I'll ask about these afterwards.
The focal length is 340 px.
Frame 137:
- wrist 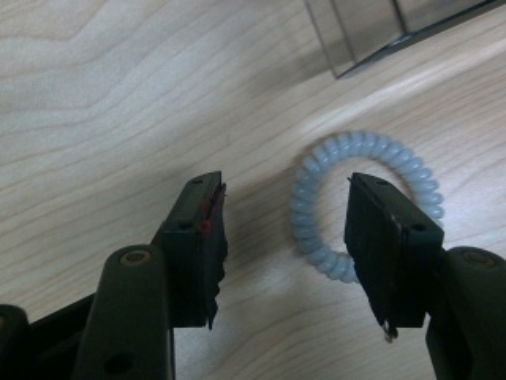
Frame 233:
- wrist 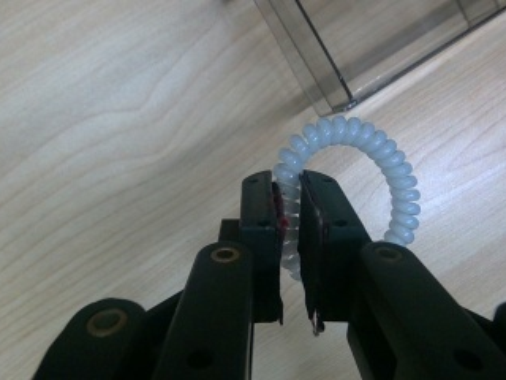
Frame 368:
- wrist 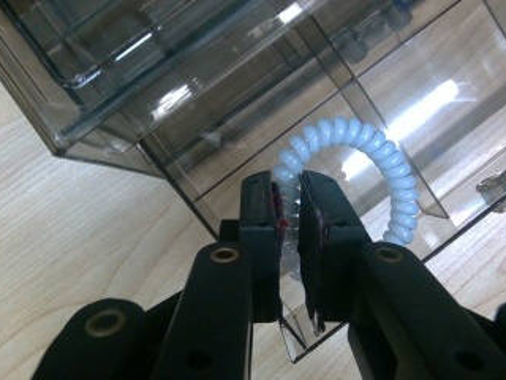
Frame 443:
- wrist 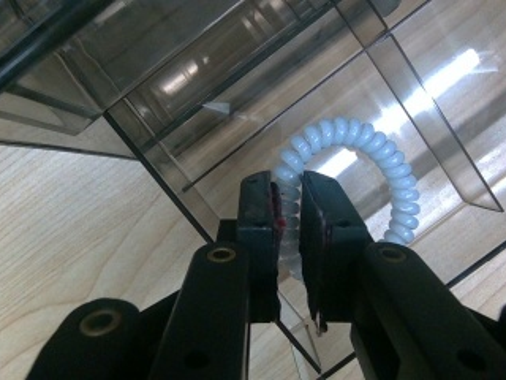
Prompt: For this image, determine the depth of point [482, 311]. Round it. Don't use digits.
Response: six inches

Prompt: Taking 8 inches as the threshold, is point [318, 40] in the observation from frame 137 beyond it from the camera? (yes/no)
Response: no

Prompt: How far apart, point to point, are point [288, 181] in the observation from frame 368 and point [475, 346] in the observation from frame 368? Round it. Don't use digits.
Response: three inches

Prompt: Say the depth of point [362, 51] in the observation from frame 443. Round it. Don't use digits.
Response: six inches

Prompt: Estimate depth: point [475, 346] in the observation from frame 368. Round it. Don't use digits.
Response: two inches

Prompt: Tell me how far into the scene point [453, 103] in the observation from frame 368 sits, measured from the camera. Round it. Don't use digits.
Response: seven inches

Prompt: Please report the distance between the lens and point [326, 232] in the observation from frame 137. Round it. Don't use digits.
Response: five inches

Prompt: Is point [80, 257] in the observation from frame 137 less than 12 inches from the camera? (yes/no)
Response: yes

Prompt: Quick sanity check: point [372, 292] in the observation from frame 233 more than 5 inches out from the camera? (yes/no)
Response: no

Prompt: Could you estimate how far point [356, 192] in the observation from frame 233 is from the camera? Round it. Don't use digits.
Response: seven inches

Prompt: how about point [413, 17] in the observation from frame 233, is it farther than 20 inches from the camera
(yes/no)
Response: no

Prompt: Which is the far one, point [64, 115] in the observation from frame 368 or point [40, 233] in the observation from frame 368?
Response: point [40, 233] in the observation from frame 368

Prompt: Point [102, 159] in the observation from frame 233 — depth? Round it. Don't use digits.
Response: seven inches

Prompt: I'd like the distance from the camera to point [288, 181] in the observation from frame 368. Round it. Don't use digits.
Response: four inches

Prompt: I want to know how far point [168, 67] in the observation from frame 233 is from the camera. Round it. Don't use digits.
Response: seven inches

